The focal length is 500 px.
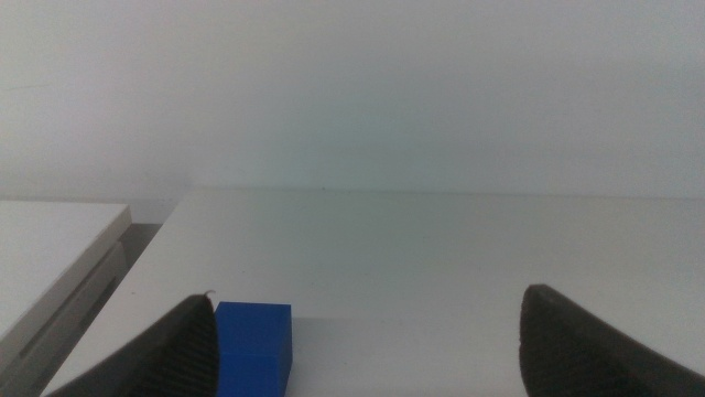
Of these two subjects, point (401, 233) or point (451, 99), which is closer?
point (401, 233)

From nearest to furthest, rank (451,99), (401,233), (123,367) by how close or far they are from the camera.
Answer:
(123,367) < (401,233) < (451,99)

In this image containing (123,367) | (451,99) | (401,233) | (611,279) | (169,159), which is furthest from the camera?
(169,159)

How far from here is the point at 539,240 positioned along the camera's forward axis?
53.5 centimetres

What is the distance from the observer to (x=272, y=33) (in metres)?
0.558

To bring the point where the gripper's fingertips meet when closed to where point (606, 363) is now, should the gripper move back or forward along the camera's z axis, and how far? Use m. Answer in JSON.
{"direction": "back", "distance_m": 0.036}

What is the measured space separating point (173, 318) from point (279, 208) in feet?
1.609

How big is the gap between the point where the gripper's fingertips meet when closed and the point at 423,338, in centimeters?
29.4

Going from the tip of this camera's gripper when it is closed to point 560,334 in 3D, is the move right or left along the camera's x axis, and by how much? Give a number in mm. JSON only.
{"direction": "right", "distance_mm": 37}

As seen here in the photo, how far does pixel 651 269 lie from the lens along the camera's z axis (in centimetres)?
48.9

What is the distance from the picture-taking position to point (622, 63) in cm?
56.2

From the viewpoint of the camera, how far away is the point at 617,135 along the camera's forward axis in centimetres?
59.9

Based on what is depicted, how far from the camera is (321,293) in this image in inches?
17.59

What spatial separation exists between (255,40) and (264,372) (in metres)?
0.386

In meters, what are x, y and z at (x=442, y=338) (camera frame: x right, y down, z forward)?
(0.072, 0.111, 0.398)

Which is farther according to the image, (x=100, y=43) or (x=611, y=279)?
(x=100, y=43)

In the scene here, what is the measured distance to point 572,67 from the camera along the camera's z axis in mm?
566

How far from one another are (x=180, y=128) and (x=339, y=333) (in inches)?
13.70

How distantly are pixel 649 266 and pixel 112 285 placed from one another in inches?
21.86

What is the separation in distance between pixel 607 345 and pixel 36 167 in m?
0.708

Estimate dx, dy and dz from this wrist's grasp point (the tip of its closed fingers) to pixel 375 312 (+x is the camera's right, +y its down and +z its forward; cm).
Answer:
(1.6, 6.6, 30.5)

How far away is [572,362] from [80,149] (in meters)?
0.657

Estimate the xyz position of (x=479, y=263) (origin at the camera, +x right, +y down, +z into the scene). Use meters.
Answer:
(0.126, 0.064, 0.494)

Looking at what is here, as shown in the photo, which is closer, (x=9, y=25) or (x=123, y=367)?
(x=123, y=367)

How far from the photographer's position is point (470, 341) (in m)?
0.394

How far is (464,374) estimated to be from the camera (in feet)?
1.193

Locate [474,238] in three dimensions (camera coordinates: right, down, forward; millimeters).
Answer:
(132, 43, 538)
